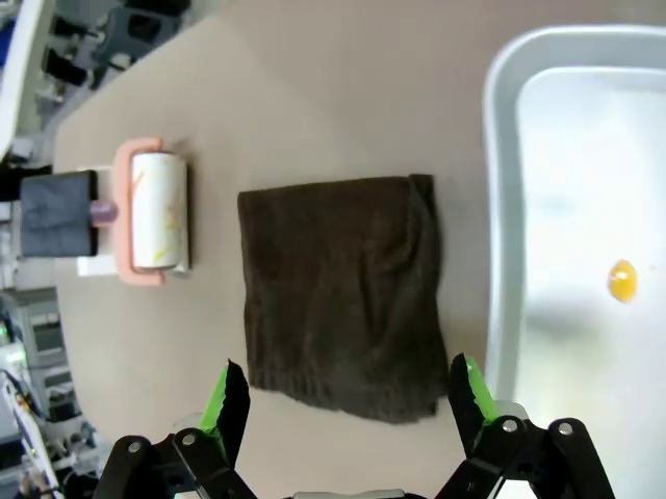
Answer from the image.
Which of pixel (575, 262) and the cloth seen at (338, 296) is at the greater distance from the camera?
the cloth seen at (338, 296)
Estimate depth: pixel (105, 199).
12.7 in
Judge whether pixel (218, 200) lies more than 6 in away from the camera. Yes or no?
yes
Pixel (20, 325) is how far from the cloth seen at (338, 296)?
78.8 in
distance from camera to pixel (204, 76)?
13.2 in
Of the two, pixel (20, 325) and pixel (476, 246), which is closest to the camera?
pixel (476, 246)
